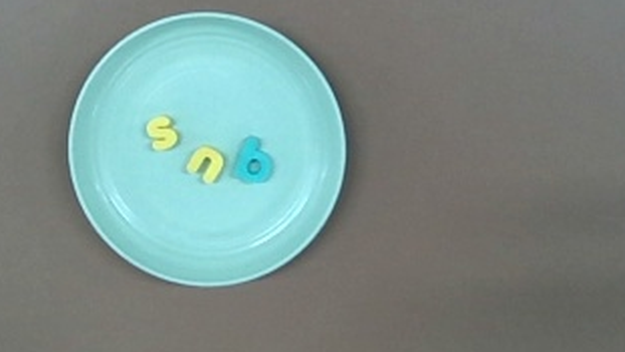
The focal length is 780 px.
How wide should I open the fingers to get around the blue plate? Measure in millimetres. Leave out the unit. 199
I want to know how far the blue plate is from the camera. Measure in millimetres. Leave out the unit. 572
